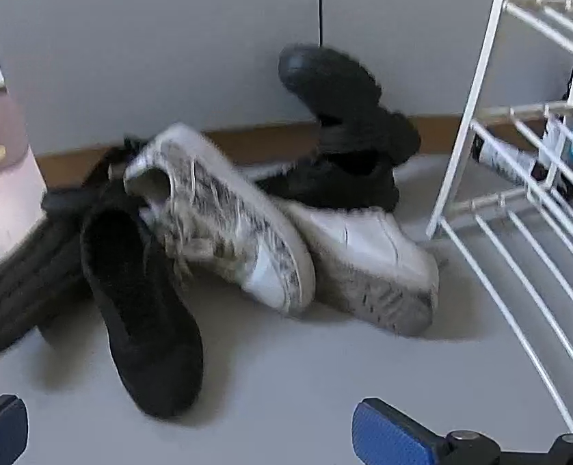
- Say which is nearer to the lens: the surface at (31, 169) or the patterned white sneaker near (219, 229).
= patterned white sneaker near (219, 229)
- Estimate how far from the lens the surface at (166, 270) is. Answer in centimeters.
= 61.8
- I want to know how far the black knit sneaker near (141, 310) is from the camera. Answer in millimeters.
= 573
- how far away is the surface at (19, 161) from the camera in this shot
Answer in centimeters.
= 94.4
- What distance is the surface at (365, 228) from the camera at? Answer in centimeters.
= 67.4
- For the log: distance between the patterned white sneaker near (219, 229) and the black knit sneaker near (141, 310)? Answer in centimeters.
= 13.9
